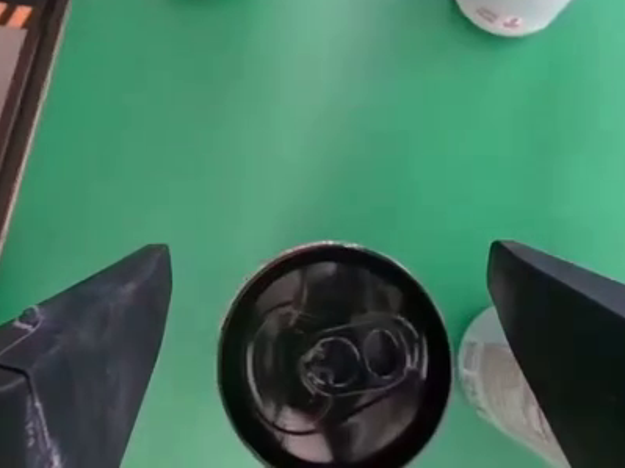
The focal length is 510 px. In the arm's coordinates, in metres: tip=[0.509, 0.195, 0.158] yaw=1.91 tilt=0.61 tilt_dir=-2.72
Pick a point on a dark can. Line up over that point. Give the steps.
Dark can: at (337, 351)
Going straight down, the gripper lands at: (343, 276)
Gap right in the image ≈ -0.002 m
Gap up in the image ≈ -0.016 m
Image right, in the arm's axes = (cos(yaw), sin(yaw)) = (cos(1.91), sin(1.91)) = (-0.333, 0.943)
Image up, in the arm's axes = (-sin(yaw), cos(yaw)) = (-0.943, -0.333)
Move = gap right × image right + gap up × image up = -0.002 × (-0.333, 0.943) + (-0.016) × (-0.943, -0.333) = (0.016, 0.003) m
Goal = tip + move = (0.509, 0.195) + (0.016, 0.003) = (0.525, 0.198) m
Length of the move = √(0.016² + 0.003²) = 0.016 m
Lined up already (within 0.02 m)? 0.016 < 0.02, so yes
